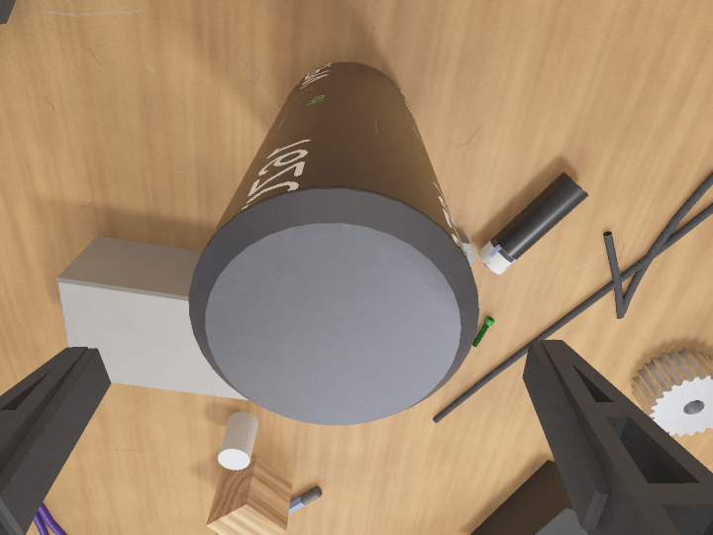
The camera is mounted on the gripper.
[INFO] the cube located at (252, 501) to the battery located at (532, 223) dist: 214 mm
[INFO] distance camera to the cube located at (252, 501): 282 mm
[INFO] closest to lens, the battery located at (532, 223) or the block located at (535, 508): the battery
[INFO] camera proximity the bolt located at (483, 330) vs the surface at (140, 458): the bolt located at (483, 330)
